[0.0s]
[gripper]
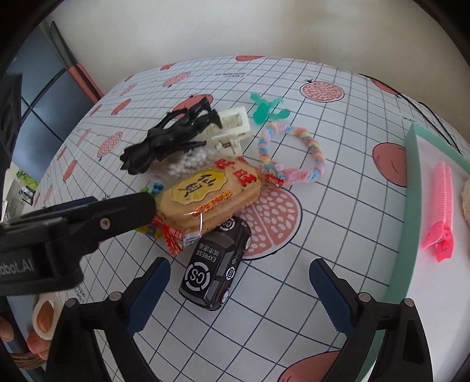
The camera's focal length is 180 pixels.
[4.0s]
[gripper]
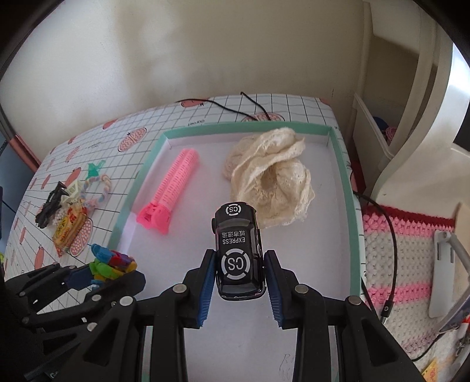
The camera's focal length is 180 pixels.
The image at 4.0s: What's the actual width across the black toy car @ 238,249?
The width of the black toy car @ 238,249 is 1.0 inches.
